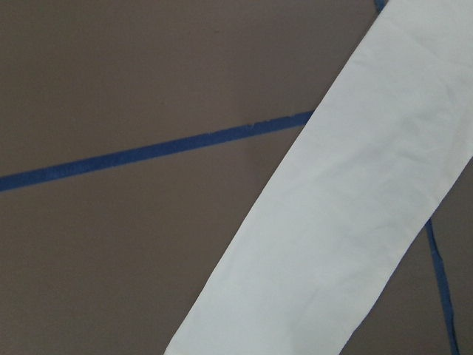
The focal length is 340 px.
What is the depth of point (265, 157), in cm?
26.2
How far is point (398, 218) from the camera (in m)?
0.276
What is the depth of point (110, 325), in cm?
24.1
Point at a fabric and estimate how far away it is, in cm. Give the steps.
Location: (383, 148)
Edge pixels: (286, 156), (412, 239)
Apparent size = √((412 − 286)² + (239 − 156)²) = 151 px
Real size ≈ 12.5 cm
Distance = focal length × real size ÷ apparent size = 340 × 12.5 ÷ 151 = 28.1 cm
